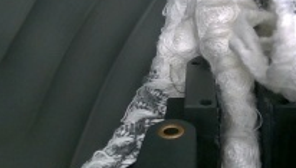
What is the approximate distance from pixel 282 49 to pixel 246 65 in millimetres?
12

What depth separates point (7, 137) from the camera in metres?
0.264

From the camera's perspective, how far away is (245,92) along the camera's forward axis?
0.284 feet

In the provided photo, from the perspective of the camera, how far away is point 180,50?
4.45 inches

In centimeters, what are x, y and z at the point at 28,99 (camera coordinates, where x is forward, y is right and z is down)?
(27.3, -9.4, 1.2)

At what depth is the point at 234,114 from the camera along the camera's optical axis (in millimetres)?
86

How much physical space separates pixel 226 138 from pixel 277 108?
0.018 meters

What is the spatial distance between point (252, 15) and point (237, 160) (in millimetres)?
42

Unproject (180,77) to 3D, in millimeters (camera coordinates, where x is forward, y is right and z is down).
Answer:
(111, 12, -3)

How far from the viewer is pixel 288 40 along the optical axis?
77mm

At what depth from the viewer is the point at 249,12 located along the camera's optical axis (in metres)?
0.089

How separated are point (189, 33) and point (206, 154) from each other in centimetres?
4.8

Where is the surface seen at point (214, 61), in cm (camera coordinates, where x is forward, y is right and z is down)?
(9.2, 2.0, -0.7)

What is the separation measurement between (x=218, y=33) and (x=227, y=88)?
1.7 centimetres

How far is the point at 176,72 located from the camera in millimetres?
113

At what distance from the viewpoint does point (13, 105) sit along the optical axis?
0.889ft

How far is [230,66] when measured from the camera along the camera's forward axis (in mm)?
89
